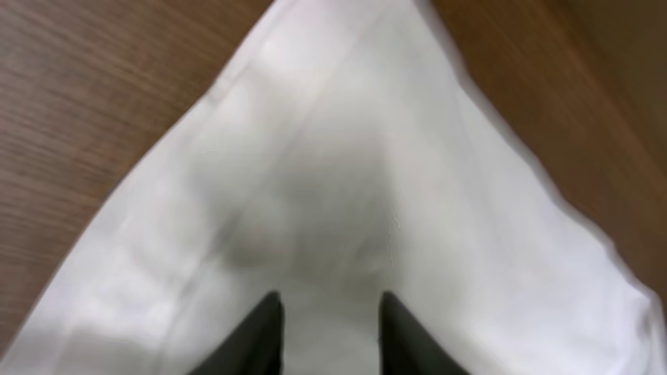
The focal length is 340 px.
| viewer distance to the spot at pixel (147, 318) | 10 cm |
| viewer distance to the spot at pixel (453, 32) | 15 cm |
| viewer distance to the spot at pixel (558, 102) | 19 cm |
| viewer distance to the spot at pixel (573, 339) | 21 cm |
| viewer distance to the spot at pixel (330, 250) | 13 cm |
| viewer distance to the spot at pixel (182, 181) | 10 cm |
